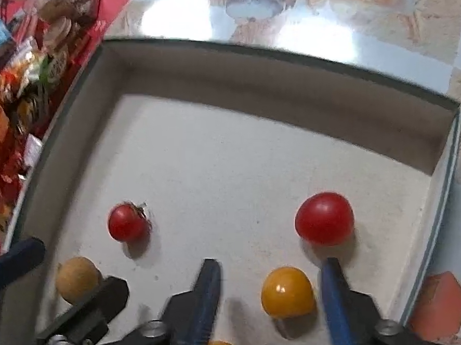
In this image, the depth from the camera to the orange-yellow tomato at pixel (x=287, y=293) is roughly 11.9 cm.
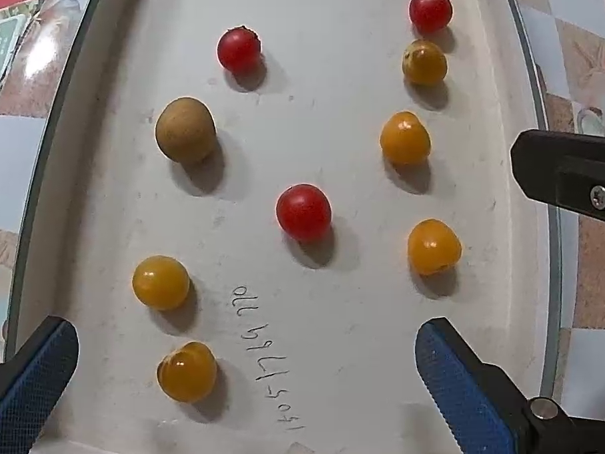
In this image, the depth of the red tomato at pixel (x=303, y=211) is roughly 15.1 cm.
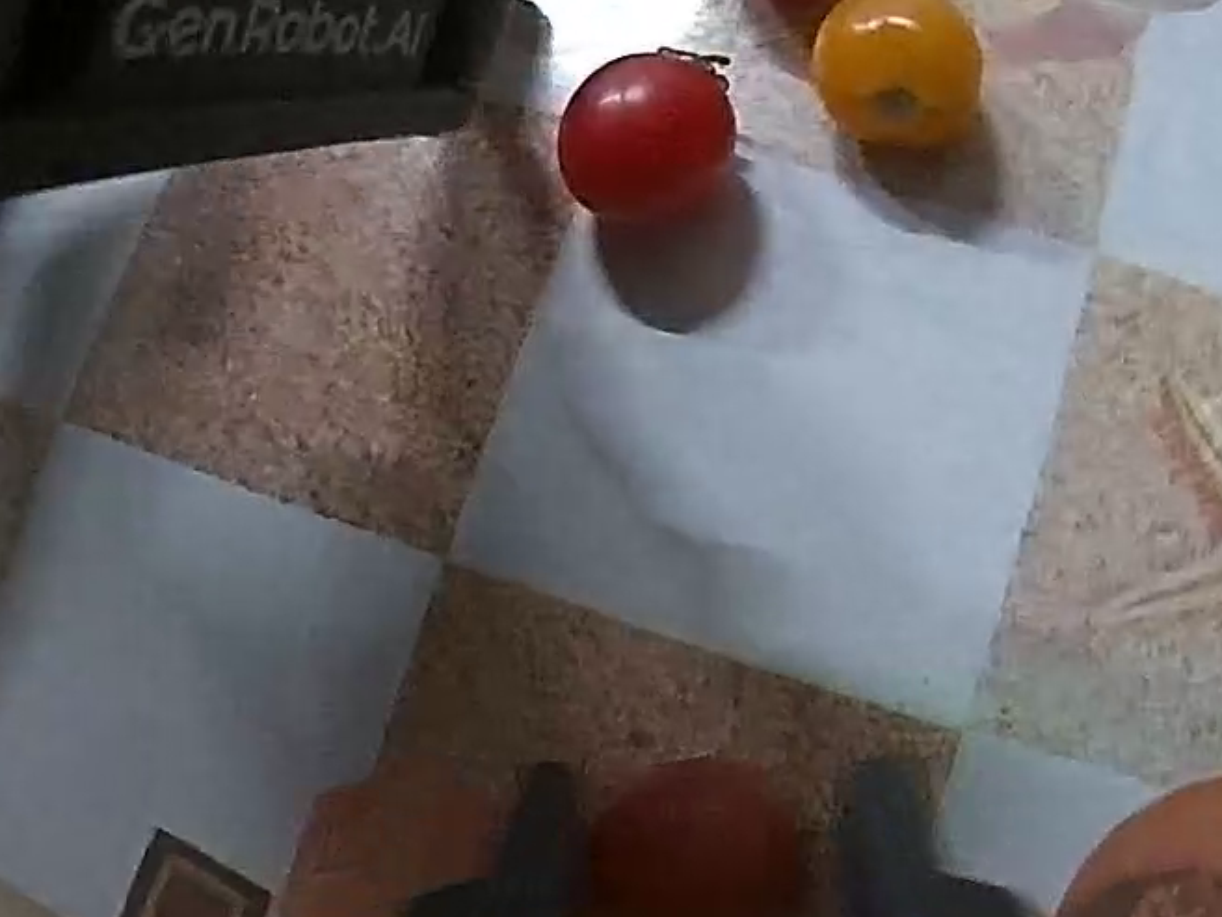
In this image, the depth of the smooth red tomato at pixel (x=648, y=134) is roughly 12.9 cm.
